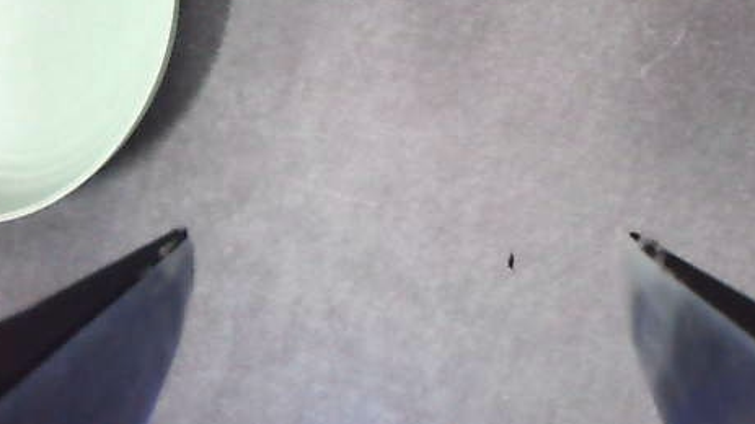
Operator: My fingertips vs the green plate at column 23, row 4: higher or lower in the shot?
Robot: The fingertips are lower in the shot.
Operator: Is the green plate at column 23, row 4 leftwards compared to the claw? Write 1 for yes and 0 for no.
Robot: 1
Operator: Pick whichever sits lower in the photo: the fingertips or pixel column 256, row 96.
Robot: In the photo, the fingertips appear lower than pixel column 256, row 96.
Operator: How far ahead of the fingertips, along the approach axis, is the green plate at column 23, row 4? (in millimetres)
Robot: Estimated 243 mm.
